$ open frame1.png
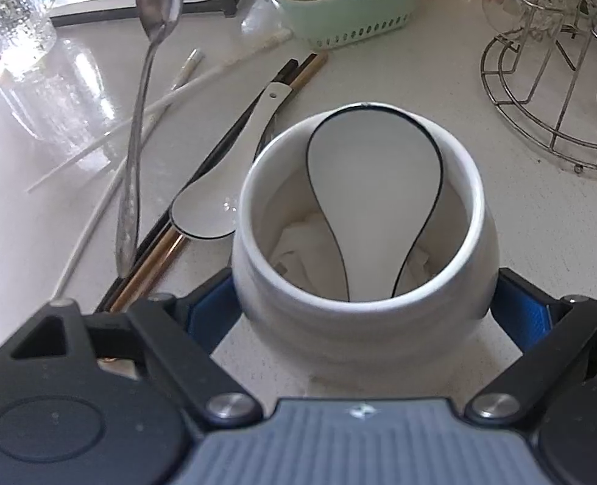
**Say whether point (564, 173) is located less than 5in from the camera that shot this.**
No

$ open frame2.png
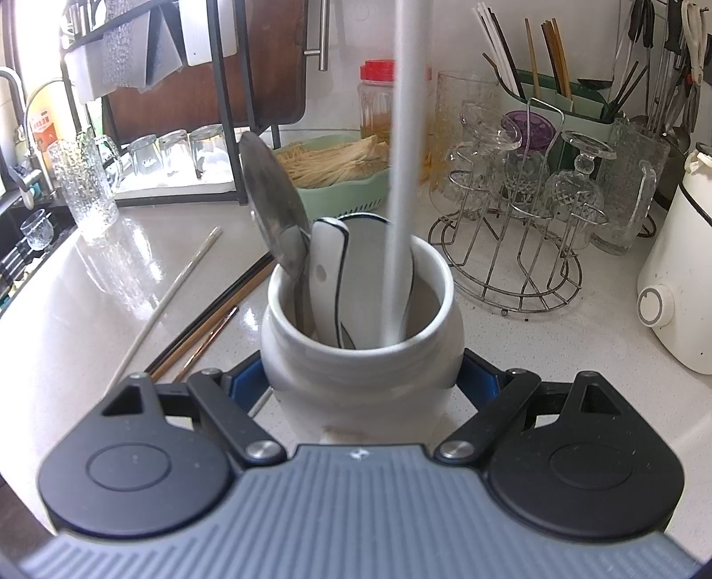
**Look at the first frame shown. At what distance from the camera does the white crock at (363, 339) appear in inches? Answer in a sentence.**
It's roughly 3.9in from the lens.

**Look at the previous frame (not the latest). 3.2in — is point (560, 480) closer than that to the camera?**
Yes

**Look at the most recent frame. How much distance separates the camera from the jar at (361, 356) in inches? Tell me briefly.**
3.4in, roughly.

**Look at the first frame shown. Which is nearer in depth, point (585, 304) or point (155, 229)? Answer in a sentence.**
Point (585, 304) is closest.

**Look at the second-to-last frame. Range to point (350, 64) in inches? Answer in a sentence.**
The camera is 13.2in from point (350, 64).

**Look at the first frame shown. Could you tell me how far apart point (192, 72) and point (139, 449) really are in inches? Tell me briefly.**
roughly 14.2in

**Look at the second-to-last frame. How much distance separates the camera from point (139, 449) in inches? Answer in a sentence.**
It's roughly 2.0in from the lens.

